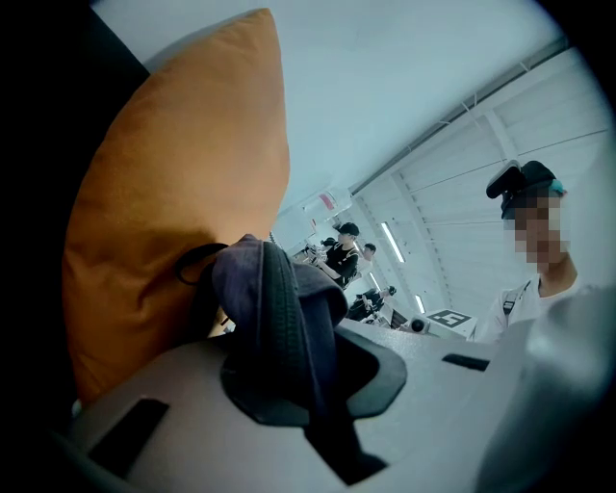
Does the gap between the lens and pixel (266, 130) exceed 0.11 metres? Yes
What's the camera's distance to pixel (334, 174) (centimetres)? Approximately 122.4 centimetres
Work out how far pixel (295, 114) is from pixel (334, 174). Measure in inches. Approximately 38.3 inches
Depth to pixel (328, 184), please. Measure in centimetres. Approximately 143.8 centimetres
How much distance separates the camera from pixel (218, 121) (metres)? Approximately 0.089 metres
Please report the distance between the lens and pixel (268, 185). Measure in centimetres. Approximately 22.7 centimetres
